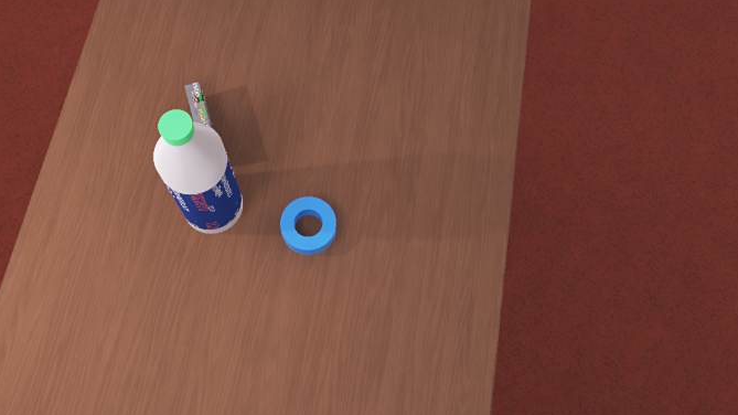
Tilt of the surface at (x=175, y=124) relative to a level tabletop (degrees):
0
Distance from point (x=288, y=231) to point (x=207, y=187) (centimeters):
13.7
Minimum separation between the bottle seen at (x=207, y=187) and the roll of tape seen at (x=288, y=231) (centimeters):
4.8
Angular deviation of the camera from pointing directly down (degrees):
19
